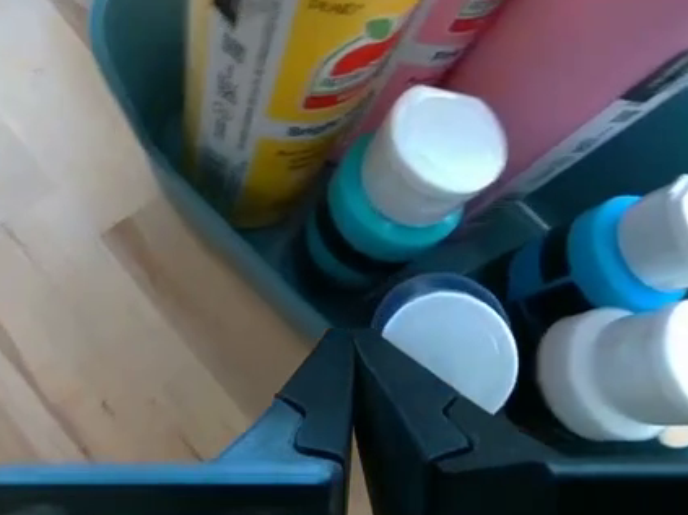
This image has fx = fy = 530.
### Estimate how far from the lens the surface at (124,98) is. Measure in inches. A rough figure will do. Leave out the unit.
5

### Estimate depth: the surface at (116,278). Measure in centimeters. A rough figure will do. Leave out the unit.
18

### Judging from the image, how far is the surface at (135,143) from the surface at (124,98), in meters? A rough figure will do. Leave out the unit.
0.08

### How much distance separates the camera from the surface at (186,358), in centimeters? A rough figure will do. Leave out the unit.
18

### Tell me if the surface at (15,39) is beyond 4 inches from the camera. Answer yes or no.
yes

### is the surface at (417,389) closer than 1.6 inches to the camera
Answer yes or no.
no

